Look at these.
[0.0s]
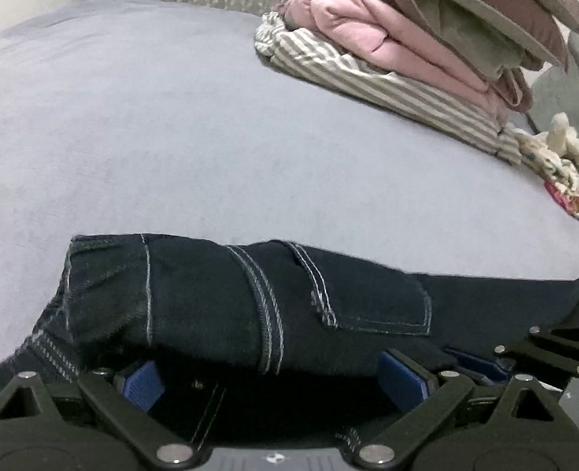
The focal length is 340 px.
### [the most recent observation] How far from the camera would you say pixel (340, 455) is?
2.2 inches

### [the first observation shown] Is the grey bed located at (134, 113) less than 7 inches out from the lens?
No

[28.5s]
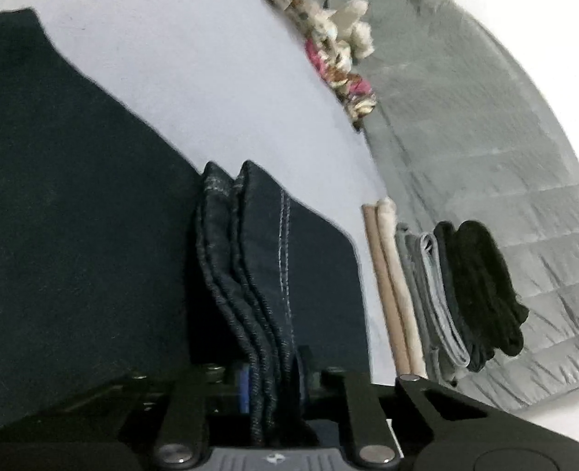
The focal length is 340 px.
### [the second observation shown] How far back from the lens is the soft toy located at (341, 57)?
36.4 inches

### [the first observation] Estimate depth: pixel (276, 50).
24.8 inches

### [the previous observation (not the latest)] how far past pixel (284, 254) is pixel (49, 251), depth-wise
1.6 inches

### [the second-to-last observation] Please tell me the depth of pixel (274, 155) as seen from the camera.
15.3 inches

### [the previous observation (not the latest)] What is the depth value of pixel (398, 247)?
13.0 inches

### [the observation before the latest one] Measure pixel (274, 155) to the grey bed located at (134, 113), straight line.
7.4 inches

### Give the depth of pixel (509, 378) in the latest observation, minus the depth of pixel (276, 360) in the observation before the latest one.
20.0 inches

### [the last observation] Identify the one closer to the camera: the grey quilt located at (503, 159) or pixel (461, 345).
Pixel (461, 345)

